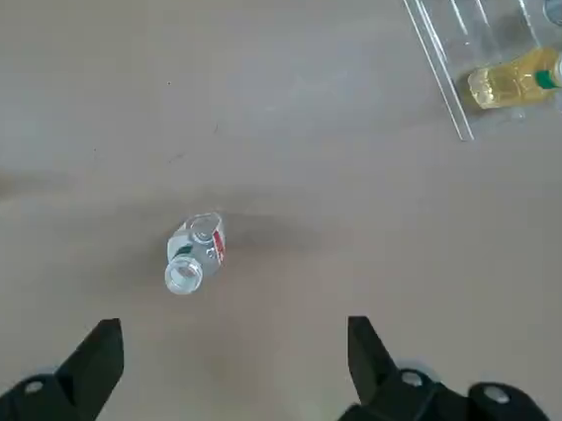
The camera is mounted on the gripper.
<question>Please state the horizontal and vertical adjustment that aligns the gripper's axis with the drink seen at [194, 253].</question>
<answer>left 69 millimeters / down 59 millimeters</answer>
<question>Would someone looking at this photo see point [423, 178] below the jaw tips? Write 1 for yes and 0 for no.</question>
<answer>0</answer>
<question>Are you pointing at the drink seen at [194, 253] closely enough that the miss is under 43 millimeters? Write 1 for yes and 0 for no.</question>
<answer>0</answer>
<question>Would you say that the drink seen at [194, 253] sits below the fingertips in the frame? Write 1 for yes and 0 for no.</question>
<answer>0</answer>
